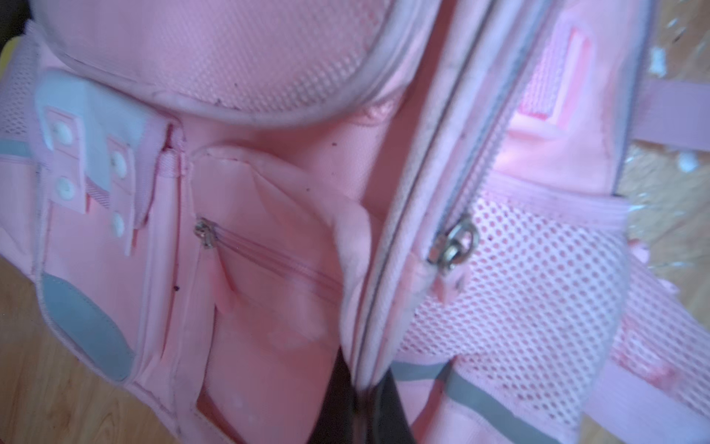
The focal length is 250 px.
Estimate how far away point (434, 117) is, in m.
0.054
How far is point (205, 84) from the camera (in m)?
0.079
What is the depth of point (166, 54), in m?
0.085
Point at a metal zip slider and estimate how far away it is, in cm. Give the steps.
Pixel: (452, 250)
Endpoints: (433, 263), (476, 228)
Size in the image = sqrt((476 - 433)^2 + (263 - 228)^2) = 55 px
True size: about 1.4 cm
Depth = focal length * true size / size in the image = 250 * 1.4 / 55 = 6.4 cm
